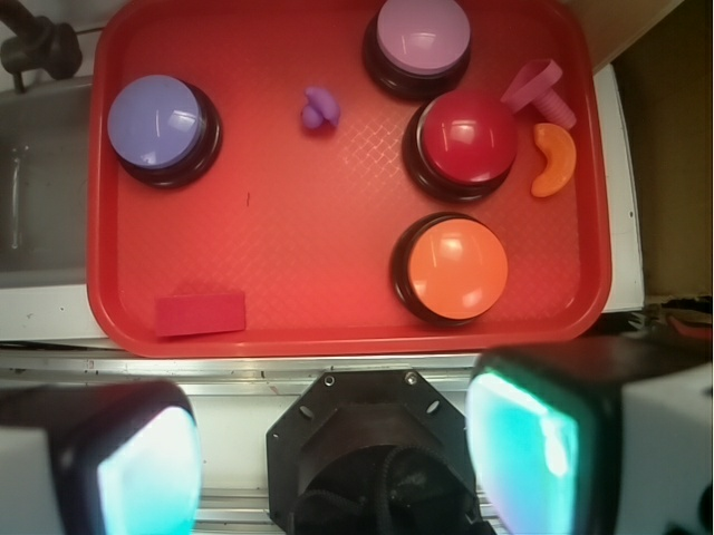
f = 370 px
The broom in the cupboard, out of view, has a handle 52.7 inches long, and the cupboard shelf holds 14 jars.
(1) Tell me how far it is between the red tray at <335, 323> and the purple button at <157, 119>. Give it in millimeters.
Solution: 197 millimetres
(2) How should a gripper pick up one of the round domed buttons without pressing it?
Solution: Grip the dark base from the sides
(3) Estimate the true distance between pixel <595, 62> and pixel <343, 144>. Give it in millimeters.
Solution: 228 millimetres
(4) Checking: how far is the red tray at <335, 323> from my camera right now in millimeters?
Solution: 284 millimetres
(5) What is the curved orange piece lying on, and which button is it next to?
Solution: It is lying on the red tray, next to the red button.
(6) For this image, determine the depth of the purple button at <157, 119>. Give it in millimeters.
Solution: 255 millimetres
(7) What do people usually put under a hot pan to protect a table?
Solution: A trivet or heatproof mat
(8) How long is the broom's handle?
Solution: 52.7 inches
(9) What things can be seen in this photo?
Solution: A tray, four domed buttons, small plastic pieces, a flat red block, part of a sink and a tap
